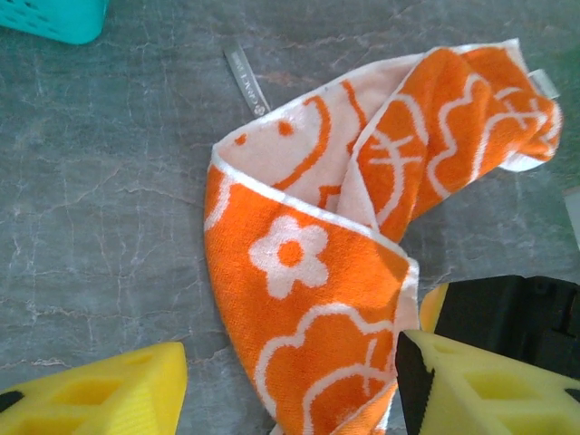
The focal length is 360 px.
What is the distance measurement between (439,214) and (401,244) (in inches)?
1.72

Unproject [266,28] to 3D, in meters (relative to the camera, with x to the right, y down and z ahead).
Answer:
(-0.014, -0.142, 0.265)

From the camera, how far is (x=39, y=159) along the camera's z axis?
0.680 feet

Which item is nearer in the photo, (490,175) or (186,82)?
(186,82)

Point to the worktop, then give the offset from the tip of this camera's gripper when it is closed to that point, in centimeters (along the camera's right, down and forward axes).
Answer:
[109,227], offset (-10.6, -3.0, 11.8)

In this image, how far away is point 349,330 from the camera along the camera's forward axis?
215 mm

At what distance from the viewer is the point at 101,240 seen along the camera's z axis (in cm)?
20.9

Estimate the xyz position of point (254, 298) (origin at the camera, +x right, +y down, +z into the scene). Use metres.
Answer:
(-0.019, 0.048, 0.212)

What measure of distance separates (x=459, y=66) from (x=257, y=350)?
0.248 metres

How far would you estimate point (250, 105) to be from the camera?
0.250 m

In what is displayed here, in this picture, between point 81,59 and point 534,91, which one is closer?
point 81,59

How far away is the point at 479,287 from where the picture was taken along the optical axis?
18.4 cm

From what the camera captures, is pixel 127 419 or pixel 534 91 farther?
pixel 534 91

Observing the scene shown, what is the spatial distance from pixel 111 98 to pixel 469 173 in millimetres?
249

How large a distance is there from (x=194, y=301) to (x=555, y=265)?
11.83 inches

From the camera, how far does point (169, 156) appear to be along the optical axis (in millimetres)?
229

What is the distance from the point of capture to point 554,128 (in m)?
0.285

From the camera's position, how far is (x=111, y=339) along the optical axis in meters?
0.202
